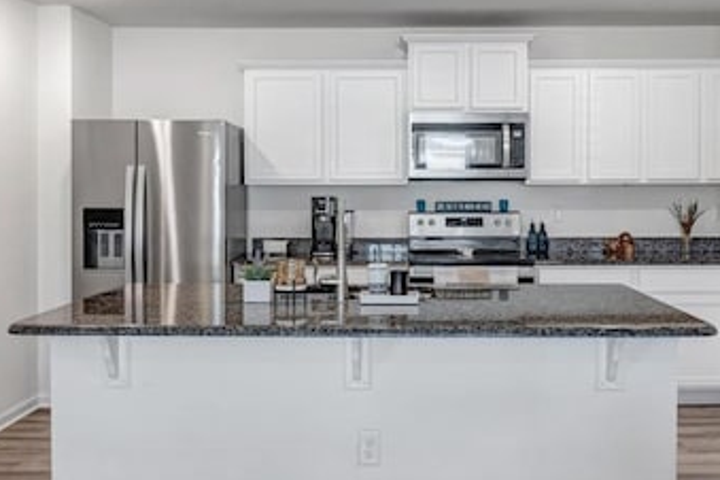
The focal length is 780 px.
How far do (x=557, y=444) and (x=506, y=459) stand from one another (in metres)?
0.18

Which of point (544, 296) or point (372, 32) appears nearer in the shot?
point (544, 296)

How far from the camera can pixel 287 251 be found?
532cm

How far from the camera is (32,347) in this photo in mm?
4926

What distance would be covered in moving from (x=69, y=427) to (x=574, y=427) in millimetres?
1719

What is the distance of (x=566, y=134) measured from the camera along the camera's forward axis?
5.04 meters

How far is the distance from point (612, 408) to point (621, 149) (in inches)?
109

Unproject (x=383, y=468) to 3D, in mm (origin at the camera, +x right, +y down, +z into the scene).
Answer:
(83, 773, 2701)

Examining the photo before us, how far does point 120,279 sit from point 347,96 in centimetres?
182

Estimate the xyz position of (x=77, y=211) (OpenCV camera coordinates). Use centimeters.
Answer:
(-168, -18, 477)

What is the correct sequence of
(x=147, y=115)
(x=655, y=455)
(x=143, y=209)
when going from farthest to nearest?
(x=147, y=115), (x=143, y=209), (x=655, y=455)

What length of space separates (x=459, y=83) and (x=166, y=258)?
2.10 m

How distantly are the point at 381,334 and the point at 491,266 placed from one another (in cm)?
257

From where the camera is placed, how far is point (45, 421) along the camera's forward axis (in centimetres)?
464

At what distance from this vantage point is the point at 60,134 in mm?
4886

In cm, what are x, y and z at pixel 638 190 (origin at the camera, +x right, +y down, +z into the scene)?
(194, -35, 536)

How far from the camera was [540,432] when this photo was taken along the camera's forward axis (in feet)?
8.71

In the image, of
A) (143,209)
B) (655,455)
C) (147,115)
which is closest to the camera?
(655,455)

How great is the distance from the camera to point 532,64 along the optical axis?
5.05 metres

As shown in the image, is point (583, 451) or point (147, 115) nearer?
point (583, 451)

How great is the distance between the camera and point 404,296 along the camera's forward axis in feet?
9.21

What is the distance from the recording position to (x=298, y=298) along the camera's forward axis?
9.75 ft

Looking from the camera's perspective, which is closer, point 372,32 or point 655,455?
point 655,455
